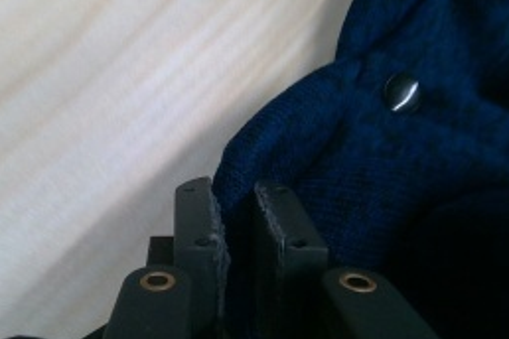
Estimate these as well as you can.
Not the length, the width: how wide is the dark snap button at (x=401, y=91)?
1.0 cm
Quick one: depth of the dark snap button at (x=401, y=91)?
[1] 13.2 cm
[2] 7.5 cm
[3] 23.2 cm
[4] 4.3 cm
[1] 13.2 cm
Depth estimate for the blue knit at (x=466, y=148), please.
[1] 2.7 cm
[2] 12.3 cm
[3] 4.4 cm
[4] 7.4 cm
[2] 12.3 cm
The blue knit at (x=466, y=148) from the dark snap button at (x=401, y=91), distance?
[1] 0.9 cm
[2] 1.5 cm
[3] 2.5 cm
[3] 2.5 cm
